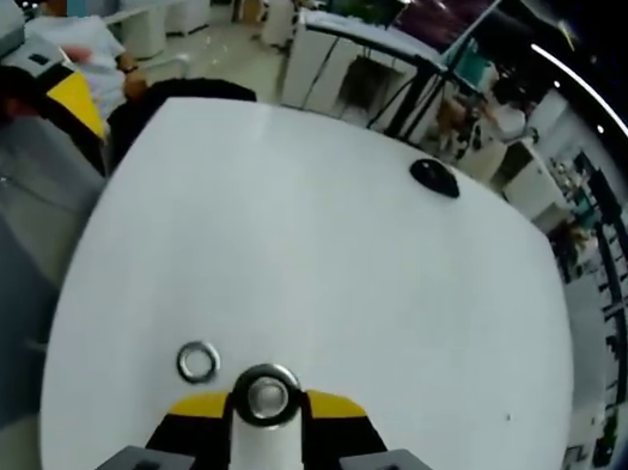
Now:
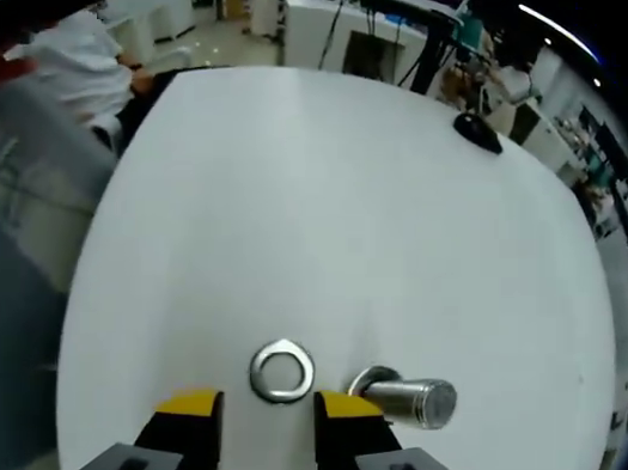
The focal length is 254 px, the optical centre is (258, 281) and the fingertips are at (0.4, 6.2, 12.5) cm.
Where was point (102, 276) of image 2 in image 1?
[89, 279]
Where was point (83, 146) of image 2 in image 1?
[80, 164]
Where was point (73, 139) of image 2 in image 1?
[73, 155]
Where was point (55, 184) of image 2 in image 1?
[52, 187]
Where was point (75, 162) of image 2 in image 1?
[72, 174]
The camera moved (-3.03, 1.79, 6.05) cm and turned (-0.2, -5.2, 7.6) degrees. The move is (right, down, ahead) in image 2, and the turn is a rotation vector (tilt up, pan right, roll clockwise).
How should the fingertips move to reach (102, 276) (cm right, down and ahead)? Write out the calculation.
Match in image 1: (89, 279)
Lens distortion: too large to triangulate
Depth by eye ≈ 15.0 cm
Right of the camera ≈ -10.7 cm
Down from the camera ≈ -0.3 cm
Offset = (right, down, depth) − fingertips = (-10.7, -0.3, 15.0) − (0.4, 6.2, 12.5) = (-11.1, -6.5, 2.5) cm
Between the fingers? no
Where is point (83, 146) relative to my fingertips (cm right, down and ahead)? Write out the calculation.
Match in image 1: (80, 164)
Lens distortion: too large to triangulate
Depth by eye ≈ 17.3 cm
Right of the camera ≈ -16.8 cm
Down from the camera ≈ -13.0 cm
Offset = (right, down, depth) − fingertips = (-16.8, -13.0, 17.3) − (0.4, 6.2, 12.5) = (-17.2, -19.2, 4.8) cm
Between the fingers? no
